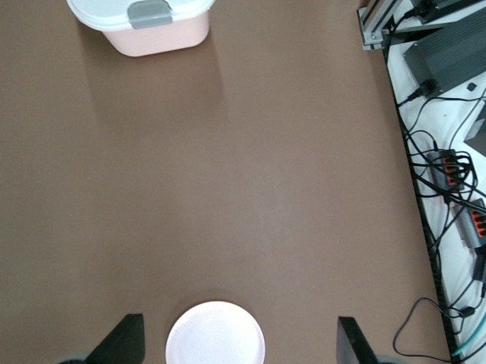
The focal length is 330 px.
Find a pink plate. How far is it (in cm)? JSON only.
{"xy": [215, 350], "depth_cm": 63.0}
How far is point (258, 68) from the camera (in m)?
0.690
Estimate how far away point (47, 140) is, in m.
0.637
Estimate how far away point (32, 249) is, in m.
0.618
